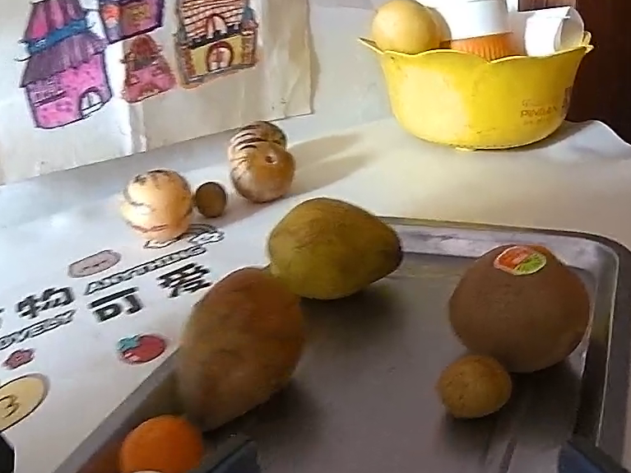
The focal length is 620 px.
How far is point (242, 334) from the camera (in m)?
0.241
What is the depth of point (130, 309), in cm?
33.8
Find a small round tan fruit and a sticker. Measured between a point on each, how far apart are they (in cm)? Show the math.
Small round tan fruit: at (472, 384), depth ≈ 24.0 cm
Sticker: at (517, 262), depth ≈ 25.7 cm
Difference in the image plane ≈ 5.3 cm
Depth difference = 25.7 − 24.0 = 1.7 cm
Straight-line distance = √(difference in the image plane² + depth difference²) = √(5.3² + 1.7²) = 5.6 cm
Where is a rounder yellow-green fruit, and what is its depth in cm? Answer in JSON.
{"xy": [403, 24], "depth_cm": 46.9}
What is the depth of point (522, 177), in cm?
48.8
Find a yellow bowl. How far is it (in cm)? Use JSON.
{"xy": [449, 98], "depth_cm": 49.1}
